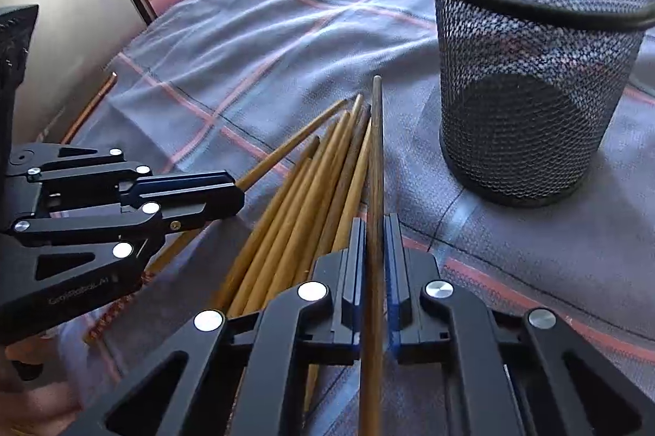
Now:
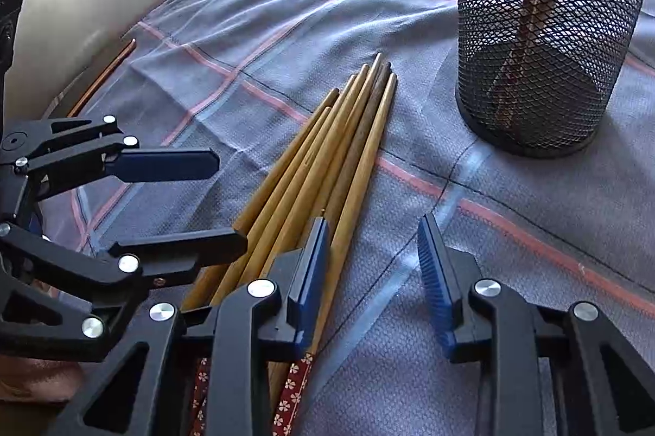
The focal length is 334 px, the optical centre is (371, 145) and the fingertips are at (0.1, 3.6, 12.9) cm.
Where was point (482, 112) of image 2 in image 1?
[467, 162]
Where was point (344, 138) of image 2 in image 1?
[326, 192]
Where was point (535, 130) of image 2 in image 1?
[523, 180]
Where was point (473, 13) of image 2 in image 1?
[456, 54]
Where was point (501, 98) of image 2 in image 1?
[487, 146]
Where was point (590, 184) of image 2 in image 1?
[580, 233]
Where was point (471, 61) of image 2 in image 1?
[455, 104]
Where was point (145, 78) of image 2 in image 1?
[125, 119]
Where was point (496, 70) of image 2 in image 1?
[480, 113]
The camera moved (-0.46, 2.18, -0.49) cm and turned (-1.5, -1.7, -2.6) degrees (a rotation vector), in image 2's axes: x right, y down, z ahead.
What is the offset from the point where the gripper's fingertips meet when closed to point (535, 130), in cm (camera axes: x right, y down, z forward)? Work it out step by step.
Same point in image 1: (523, 180)
Lens distortion: too large to triangulate
Depth by eye ≈ 13.2 cm
Right of the camera ≈ 7.1 cm
Down from the camera ≈ -0.6 cm
Offset = (right, down, depth) − fingertips = (7.1, -0.6, 13.2) − (0.1, 3.6, 12.9) = (7.0, -4.2, 0.3) cm
Between the fingers? no
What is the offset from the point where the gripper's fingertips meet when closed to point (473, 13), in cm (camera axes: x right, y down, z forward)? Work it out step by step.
Same point in image 1: (456, 54)
Lens distortion: too large to triangulate
Depth by eye ≈ 11.8 cm
Right of the camera ≈ 3.9 cm
Down from the camera ≈ -5.1 cm
Offset = (right, down, depth) − fingertips = (3.9, -5.1, 11.8) − (0.1, 3.6, 12.9) = (3.8, -8.7, -1.1) cm
Between the fingers? no
